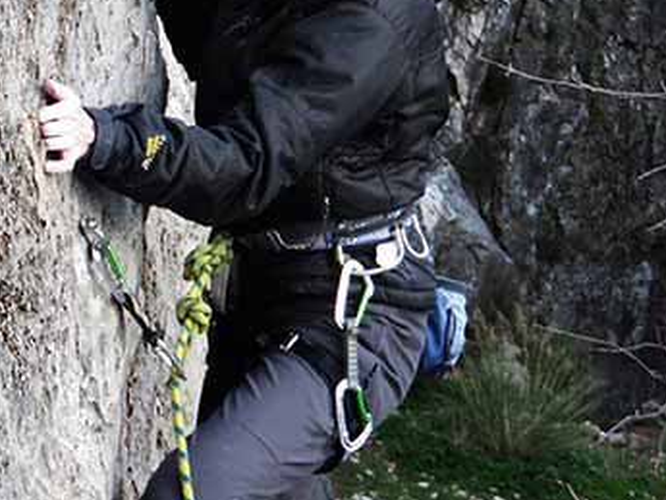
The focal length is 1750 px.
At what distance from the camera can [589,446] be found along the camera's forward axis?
11007 mm

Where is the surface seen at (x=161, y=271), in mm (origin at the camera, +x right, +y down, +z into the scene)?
(-402, 50, 4082)

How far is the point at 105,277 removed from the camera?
11.3 feet

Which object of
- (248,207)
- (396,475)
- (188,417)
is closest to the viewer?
(248,207)

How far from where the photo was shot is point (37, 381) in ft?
10.2

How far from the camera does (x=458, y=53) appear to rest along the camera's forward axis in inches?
514

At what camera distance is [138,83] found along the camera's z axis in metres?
3.75

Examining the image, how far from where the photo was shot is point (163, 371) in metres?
4.00

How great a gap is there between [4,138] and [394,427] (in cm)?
814

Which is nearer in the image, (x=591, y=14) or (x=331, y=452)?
(x=331, y=452)

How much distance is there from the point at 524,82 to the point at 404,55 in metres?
9.30

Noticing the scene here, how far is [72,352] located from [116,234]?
1.16 feet

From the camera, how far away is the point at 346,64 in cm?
338

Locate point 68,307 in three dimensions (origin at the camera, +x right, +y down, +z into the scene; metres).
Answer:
(-0.49, 0.11, 3.24)

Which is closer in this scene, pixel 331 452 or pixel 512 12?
pixel 331 452

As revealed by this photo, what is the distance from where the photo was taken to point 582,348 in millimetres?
12324

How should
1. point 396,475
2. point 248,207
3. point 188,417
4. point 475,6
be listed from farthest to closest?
point 475,6
point 396,475
point 188,417
point 248,207

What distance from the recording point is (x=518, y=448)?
10.7m

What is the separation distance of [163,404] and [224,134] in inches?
38.6

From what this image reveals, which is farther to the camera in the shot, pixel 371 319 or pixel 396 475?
pixel 396 475

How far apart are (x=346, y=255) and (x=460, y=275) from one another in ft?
28.1

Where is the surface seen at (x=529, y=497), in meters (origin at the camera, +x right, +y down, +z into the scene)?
(1.15, 1.45, 10.45)

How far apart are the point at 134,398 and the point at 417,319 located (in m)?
0.64
